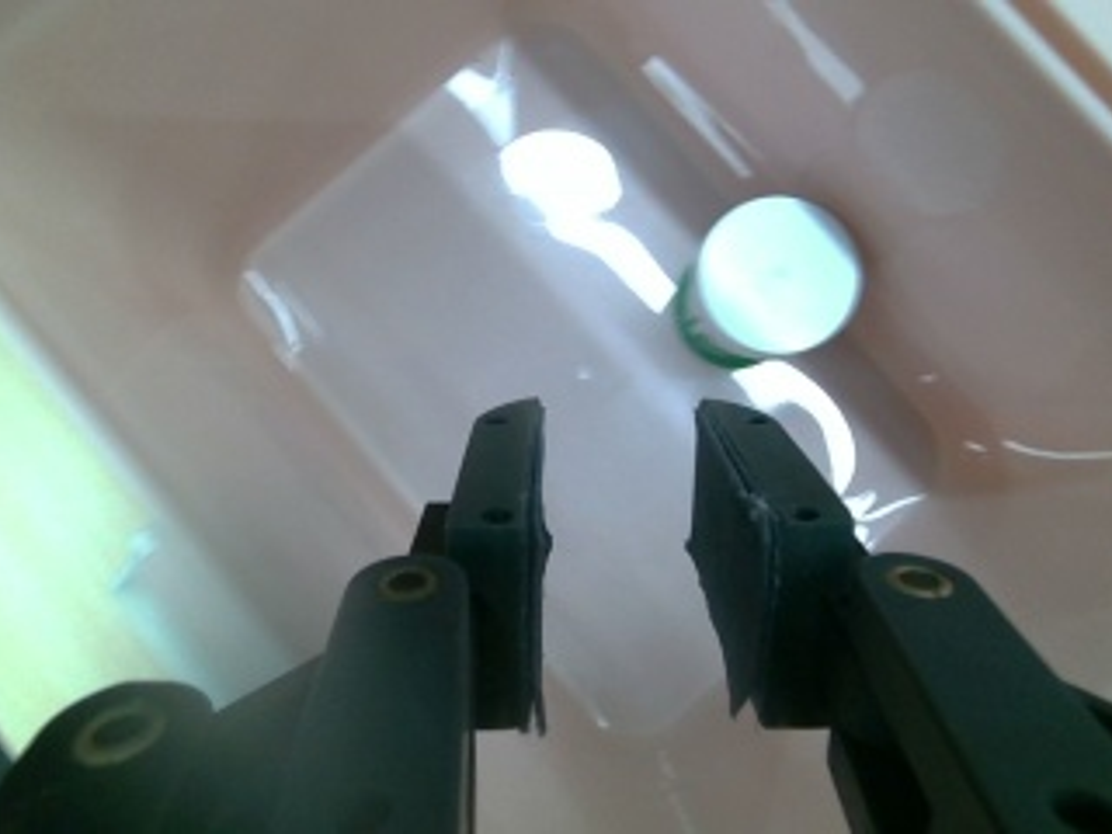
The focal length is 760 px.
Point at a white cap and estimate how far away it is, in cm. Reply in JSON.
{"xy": [780, 272], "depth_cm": 18.9}
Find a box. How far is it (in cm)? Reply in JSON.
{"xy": [81, 210], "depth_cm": 17.4}
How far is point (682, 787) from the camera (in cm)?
24.2
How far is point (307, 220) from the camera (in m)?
0.250
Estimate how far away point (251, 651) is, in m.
0.247
